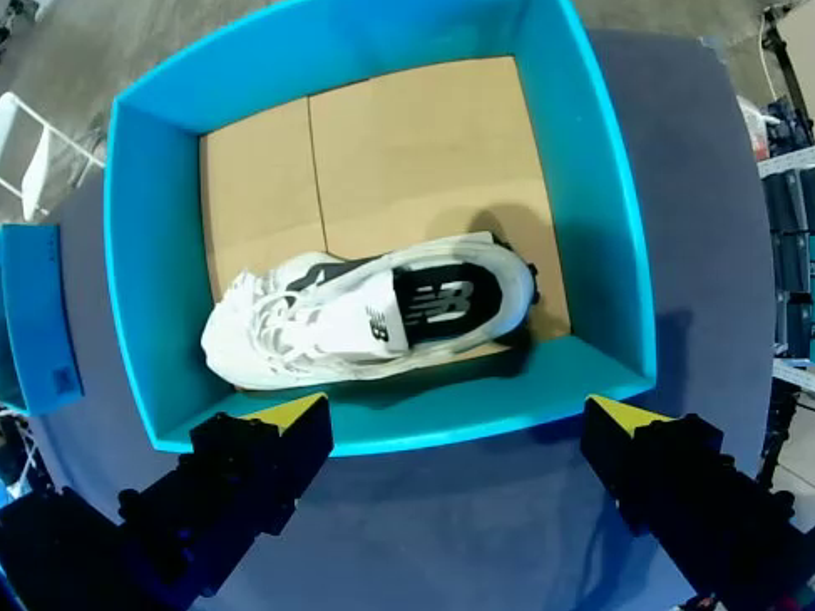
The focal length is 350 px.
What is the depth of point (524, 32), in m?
0.256
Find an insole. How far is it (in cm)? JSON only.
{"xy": [444, 300], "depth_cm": 27.1}
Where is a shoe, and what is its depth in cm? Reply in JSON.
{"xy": [325, 320], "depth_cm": 22.7}
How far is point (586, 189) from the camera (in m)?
0.231
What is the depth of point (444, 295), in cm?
27.1
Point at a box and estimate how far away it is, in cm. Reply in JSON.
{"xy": [380, 24], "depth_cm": 22.4}
